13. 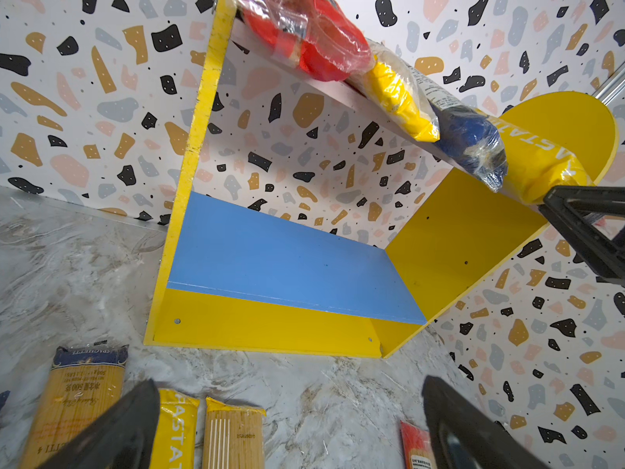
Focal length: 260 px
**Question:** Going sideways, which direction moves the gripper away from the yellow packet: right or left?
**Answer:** left

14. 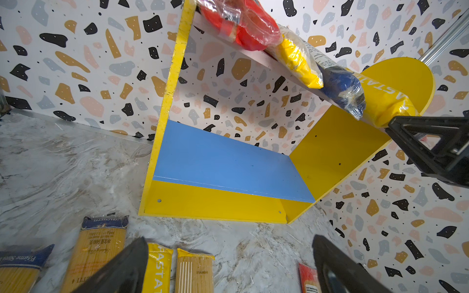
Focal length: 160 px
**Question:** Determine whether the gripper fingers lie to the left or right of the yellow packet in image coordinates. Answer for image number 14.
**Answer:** left

